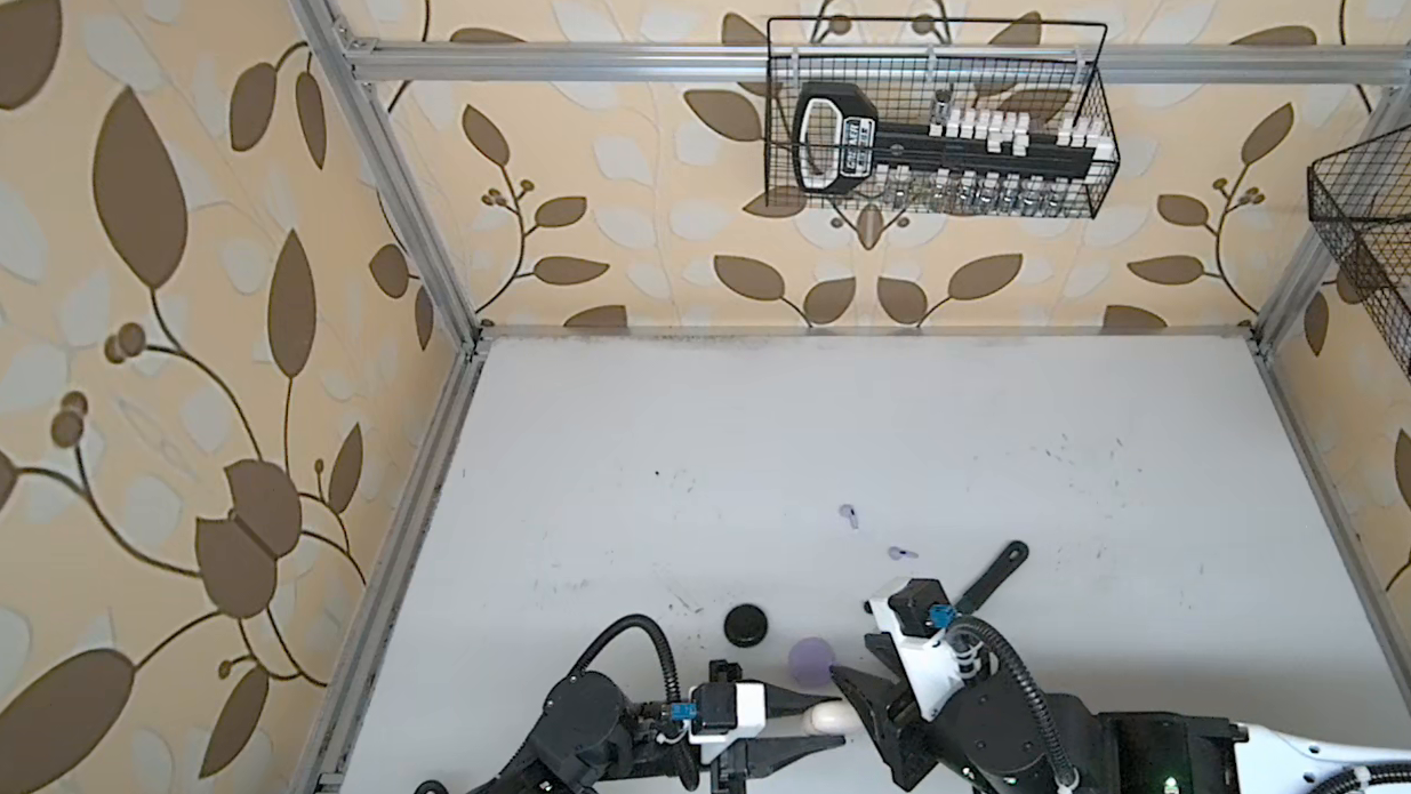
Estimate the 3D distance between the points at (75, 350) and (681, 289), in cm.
69.6
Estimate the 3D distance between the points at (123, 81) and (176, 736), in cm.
54.0
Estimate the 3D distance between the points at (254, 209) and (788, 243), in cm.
60.4
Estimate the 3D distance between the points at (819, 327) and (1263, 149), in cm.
62.1
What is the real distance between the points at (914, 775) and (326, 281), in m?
0.803
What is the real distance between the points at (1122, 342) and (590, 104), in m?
0.798
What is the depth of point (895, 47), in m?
0.928
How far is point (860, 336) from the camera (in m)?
1.252
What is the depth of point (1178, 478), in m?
1.064
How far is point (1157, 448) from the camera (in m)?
1.105
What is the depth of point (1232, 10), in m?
0.905
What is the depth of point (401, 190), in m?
1.055
